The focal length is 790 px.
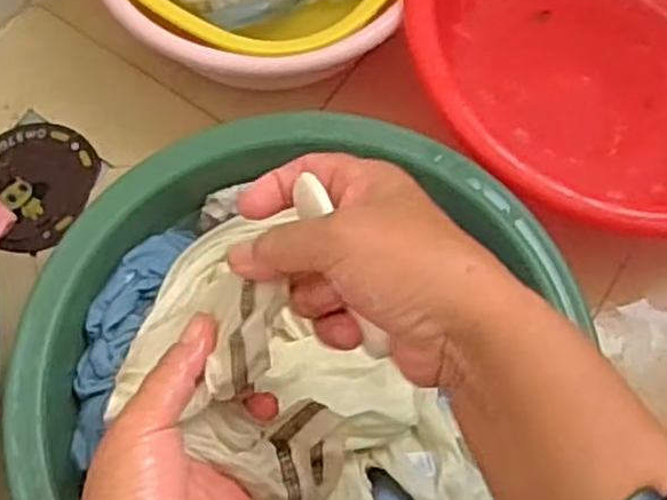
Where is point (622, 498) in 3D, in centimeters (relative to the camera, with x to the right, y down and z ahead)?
(9.2, 7.8, 26.0)

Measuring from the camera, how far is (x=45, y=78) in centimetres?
73.8

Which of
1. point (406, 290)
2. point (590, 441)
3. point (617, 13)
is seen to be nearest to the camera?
point (590, 441)

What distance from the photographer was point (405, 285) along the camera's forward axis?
0.295 meters

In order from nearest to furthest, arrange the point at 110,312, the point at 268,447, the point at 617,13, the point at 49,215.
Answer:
the point at 268,447 → the point at 110,312 → the point at 49,215 → the point at 617,13

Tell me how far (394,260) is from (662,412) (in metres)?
0.443

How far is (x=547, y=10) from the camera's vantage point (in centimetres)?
77.2

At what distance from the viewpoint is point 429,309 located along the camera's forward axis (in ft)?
0.956

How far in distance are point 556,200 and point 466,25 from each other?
25.1cm

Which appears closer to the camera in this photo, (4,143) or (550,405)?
(550,405)

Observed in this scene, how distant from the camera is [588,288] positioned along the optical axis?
2.258 feet

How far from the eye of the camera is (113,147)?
2.387 feet

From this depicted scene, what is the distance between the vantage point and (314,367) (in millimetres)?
515

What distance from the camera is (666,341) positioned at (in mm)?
679

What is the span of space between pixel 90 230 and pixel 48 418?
4.90 inches

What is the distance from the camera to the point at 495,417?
11.34 inches

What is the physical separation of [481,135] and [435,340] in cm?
32.2

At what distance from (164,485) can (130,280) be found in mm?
264

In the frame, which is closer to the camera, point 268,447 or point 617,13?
point 268,447

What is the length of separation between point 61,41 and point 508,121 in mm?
439

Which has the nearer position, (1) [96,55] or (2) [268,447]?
(2) [268,447]

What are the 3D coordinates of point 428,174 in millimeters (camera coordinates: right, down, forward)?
(69, -55, 570)

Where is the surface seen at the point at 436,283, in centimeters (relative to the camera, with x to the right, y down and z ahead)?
(3.8, 1.2, 29.4)
